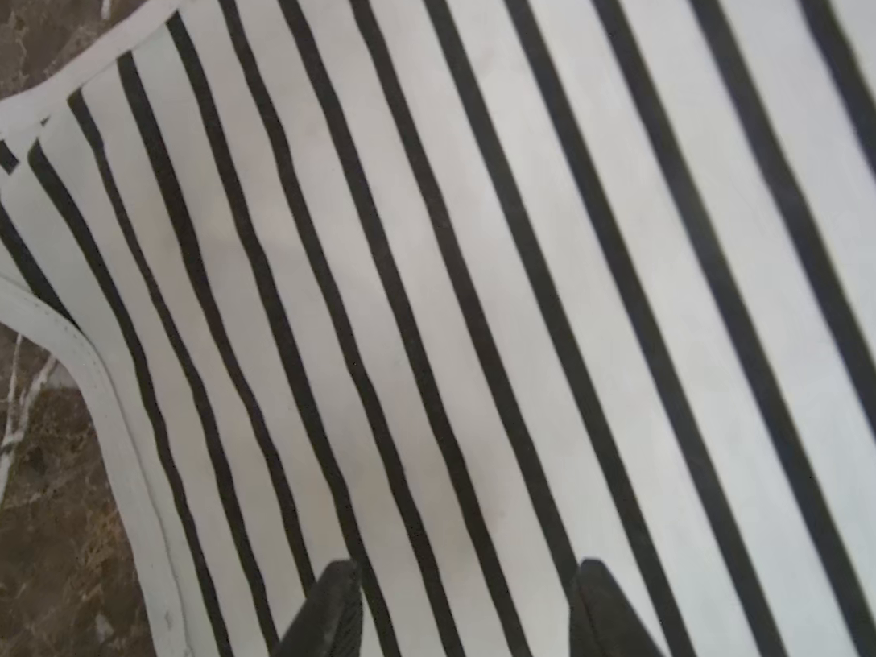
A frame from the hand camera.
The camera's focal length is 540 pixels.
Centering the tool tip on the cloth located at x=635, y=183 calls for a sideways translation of 3.9 cm to the right.
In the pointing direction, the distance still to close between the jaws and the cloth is 5.8 cm.
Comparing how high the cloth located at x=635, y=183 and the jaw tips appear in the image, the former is higher.
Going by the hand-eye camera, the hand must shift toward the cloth up.
